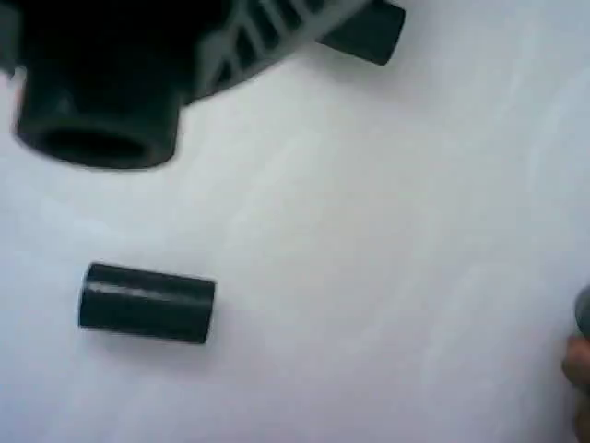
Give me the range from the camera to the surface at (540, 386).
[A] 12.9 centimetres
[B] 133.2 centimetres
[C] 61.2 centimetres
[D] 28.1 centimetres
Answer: [D] 28.1 centimetres
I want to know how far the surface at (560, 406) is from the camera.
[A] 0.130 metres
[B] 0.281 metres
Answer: [B] 0.281 metres
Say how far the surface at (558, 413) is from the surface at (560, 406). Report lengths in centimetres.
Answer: 0.5 centimetres
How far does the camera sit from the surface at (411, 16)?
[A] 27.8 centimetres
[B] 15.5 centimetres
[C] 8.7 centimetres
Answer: [A] 27.8 centimetres
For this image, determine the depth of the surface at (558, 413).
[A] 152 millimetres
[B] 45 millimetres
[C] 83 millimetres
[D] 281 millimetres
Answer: [D] 281 millimetres
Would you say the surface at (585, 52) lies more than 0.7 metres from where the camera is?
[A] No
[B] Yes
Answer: [A] No
